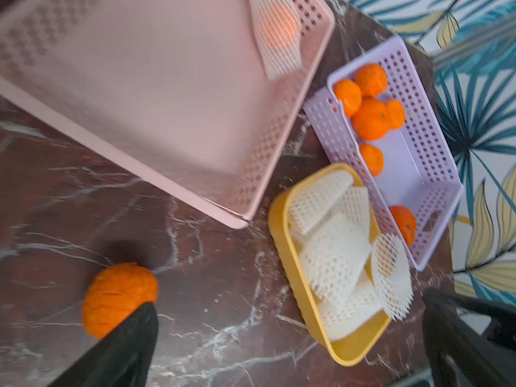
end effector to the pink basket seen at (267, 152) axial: 24.3 centimetres
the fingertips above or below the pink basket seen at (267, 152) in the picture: Below
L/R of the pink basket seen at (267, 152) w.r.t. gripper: Left
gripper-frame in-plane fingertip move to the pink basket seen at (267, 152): Left 2.7 centimetres / down 5.8 centimetres
